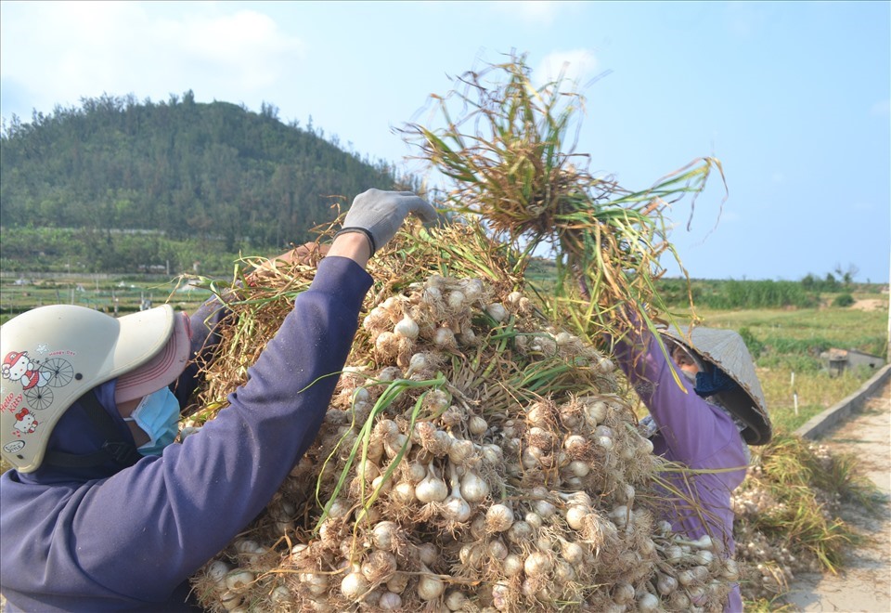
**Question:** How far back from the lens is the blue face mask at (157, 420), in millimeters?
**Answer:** Roughly 1388 mm.

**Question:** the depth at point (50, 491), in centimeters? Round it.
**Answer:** Roughly 127 cm.

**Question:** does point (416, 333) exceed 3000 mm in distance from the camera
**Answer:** No.

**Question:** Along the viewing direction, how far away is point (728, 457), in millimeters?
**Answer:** Roughly 1786 mm.

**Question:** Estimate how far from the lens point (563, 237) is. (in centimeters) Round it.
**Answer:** Roughly 164 cm.

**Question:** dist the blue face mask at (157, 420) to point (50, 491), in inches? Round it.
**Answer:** Roughly 8 in.

